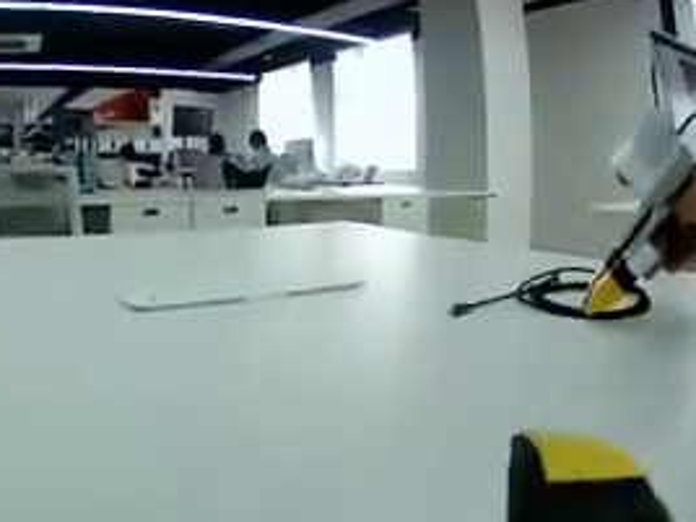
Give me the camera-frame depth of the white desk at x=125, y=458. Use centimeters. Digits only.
24.7
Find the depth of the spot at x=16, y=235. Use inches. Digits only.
75.5
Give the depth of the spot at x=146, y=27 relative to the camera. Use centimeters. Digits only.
489.8
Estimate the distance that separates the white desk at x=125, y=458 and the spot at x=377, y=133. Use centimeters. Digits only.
602.7
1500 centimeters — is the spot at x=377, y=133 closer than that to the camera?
Yep.
